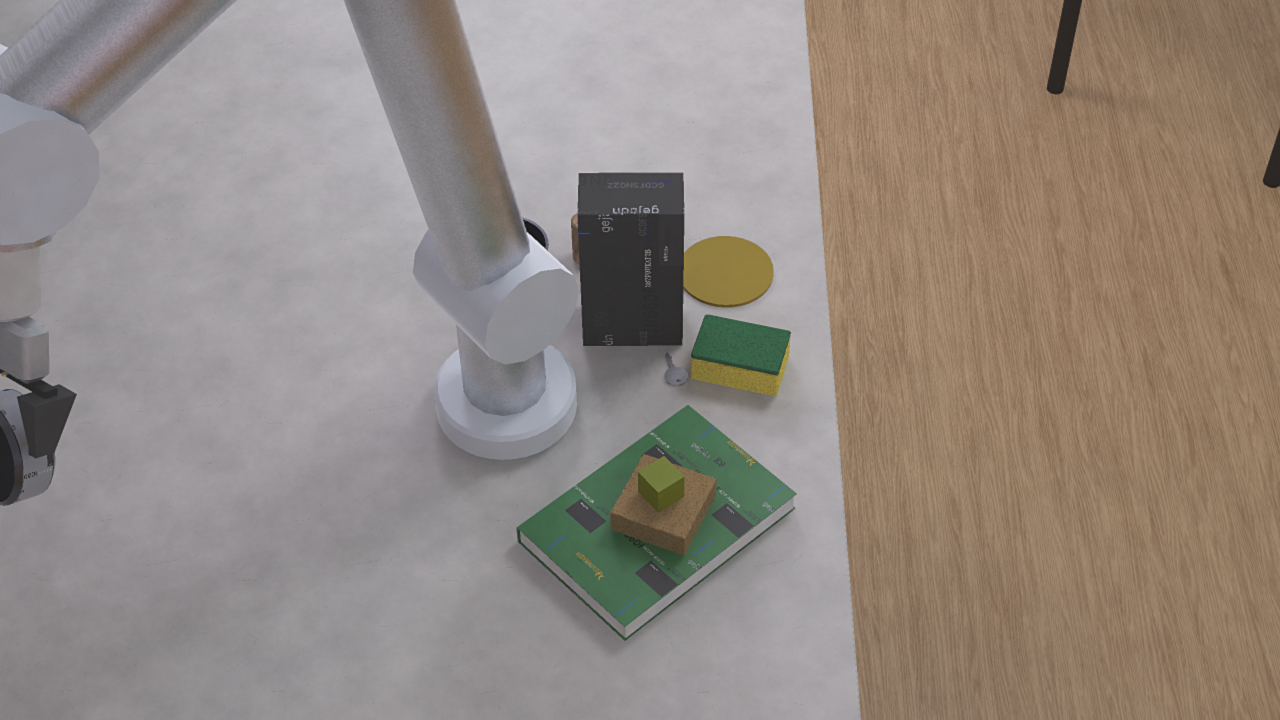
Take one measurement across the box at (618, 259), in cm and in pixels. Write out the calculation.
True size: about 9.9 cm
Edges: (579, 259), (683, 259)
Apparent size = 683 - 579 = 104 px
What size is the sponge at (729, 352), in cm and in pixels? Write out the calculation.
True size: about 9.1 cm
Edges: (694, 345), (786, 364)
Apparent size = sqrt((786 - 694)^2 + (364 - 345)^2) = 94 px
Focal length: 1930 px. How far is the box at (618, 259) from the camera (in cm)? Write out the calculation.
Distance = focal length * true size / apparent size = 1930 * 9.9 / 104 = 183.7 cm
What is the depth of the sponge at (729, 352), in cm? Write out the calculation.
Distance = focal length * true size / apparent size = 1930 * 9.1 / 94 = 186.8 cm
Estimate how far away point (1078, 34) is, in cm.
325.8
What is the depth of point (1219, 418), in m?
2.700
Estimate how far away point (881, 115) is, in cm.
312.6
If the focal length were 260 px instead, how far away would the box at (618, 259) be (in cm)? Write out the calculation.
Distance = focal length * true size / apparent size = 260 * 9.9 / 104 = 24.8 cm
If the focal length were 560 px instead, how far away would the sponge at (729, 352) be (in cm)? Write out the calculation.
Distance = focal length * true size / apparent size = 560 * 9.1 / 94 = 54.2 cm
